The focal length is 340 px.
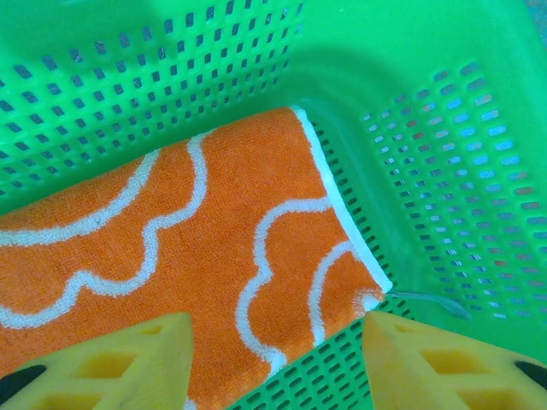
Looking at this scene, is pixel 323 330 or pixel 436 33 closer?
pixel 436 33

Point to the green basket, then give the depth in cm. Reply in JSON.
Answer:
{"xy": [444, 171], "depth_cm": 16.7}

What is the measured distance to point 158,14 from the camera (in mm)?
100

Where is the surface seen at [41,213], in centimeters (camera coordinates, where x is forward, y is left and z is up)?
(14.1, 10.1, -0.5)

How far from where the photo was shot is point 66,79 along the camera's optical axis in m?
0.104

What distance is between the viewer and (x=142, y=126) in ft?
0.490

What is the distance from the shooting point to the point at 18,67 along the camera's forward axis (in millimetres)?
92

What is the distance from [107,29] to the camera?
9.6 cm

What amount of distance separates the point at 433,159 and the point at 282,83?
8.7cm

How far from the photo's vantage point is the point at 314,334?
0.541 feet

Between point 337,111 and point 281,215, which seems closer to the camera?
point 281,215

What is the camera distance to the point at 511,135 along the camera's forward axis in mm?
137

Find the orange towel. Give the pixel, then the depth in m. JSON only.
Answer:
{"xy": [172, 240], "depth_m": 0.154}

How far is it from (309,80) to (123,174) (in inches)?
4.17

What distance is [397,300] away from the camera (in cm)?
20.6

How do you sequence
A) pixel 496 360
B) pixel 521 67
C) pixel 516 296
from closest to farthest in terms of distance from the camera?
1. pixel 496 360
2. pixel 521 67
3. pixel 516 296

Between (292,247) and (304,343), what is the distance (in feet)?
0.156

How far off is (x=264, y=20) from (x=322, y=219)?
9.5 cm

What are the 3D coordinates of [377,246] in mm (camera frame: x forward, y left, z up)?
(206, -62, -27)
